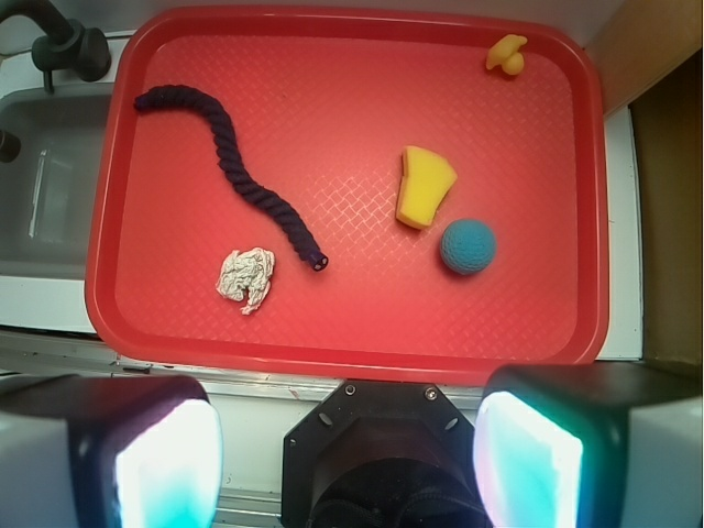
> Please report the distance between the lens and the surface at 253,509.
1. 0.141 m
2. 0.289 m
2
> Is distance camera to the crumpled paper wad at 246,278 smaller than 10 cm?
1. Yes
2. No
2
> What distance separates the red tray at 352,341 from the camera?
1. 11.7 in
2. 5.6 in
1
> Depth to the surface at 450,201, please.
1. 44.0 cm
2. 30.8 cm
2
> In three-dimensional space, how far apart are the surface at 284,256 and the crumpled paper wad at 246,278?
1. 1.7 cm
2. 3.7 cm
2
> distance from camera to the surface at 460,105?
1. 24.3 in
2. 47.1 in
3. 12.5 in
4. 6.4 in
3
